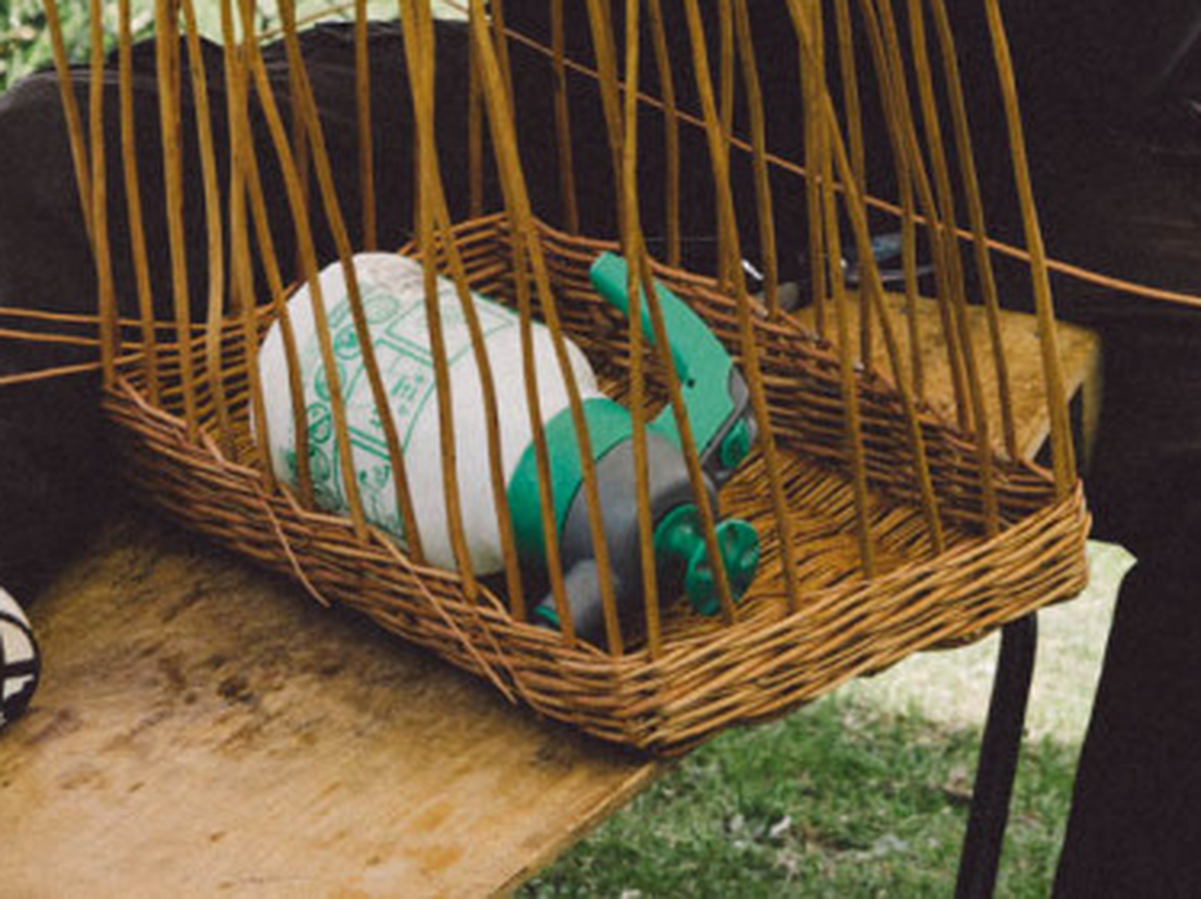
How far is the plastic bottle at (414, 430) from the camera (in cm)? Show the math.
Opposite edges: (267, 331), (518, 465)
Physical size ≈ 13.9 cm
Size in pixels = √((518 − 267)² + (465 − 331)²) = 285 px
Focal length ≈ 7040 px
Depth = focal length × physical size ÷ size in pixels = 7040 × 13.9 ÷ 285 = 343.4 cm
